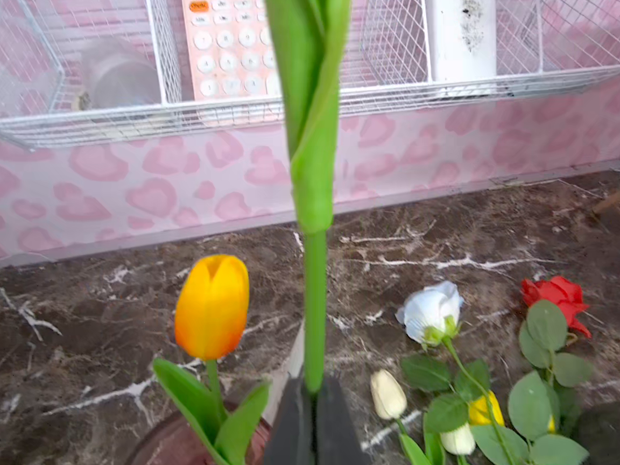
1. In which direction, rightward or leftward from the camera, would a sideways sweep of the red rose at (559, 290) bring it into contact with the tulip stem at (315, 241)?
leftward
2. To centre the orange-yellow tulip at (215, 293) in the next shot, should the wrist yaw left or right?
left
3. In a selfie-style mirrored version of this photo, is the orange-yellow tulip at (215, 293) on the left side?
no
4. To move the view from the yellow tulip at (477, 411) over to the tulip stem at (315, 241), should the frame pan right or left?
left
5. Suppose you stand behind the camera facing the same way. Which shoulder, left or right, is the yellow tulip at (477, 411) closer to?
right
